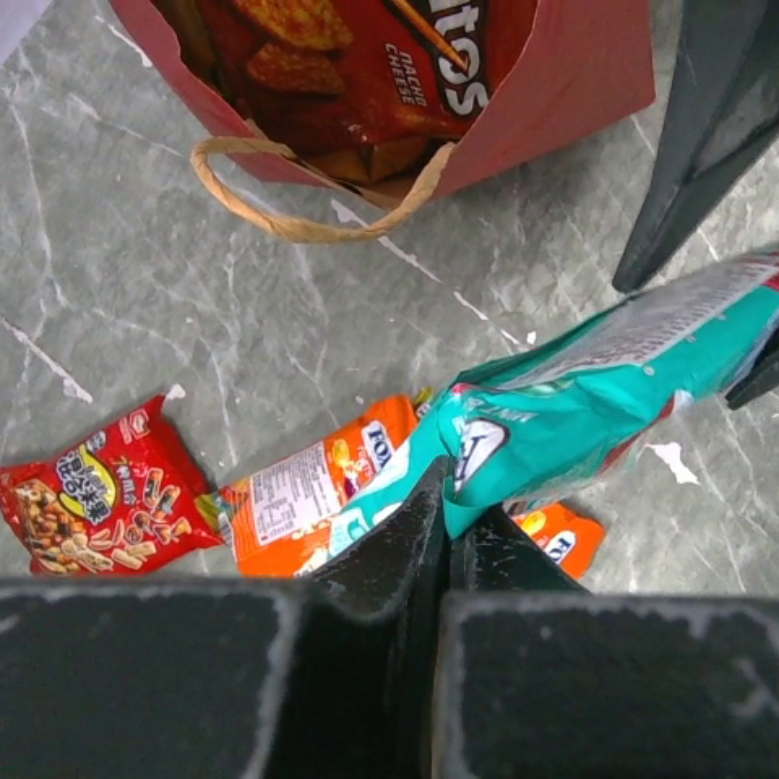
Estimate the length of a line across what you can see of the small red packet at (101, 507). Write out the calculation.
Physical size ≈ 13.4 cm
Edge pixels: (21, 543), (196, 466)
Apparent size = √((196 − 21)² + (543 − 466)²) = 191 px
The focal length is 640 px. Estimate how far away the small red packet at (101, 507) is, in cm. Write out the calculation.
Distance from the camera = focal length × physical size / apparent size = 640 × 13.4 / 191 = 44.9 cm
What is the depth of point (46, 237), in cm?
47.1
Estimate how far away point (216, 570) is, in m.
0.451
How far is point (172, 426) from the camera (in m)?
0.458
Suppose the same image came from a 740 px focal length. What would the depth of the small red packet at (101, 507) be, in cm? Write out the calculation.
Distance from the camera = focal length × physical size / apparent size = 740 × 13.4 / 191 = 51.9 cm
